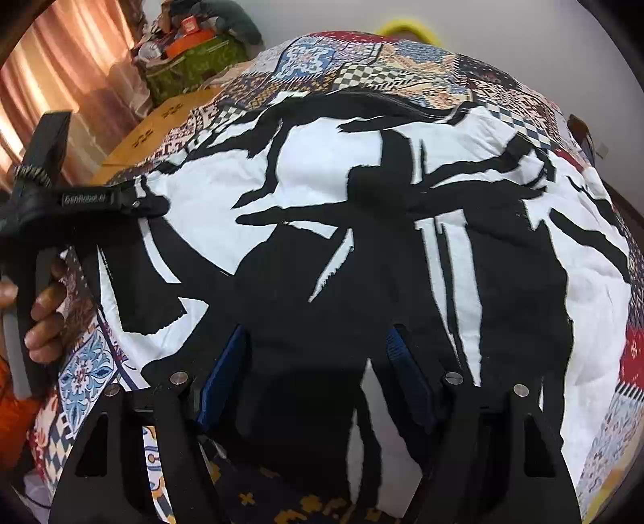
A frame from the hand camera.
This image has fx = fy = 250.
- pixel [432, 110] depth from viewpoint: 15.7 cm.
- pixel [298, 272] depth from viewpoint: 12.8 cm.
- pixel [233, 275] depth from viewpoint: 13.2 cm.
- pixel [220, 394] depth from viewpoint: 7.6 cm.
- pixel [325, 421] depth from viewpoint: 9.2 cm.
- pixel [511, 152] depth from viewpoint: 11.7 cm.
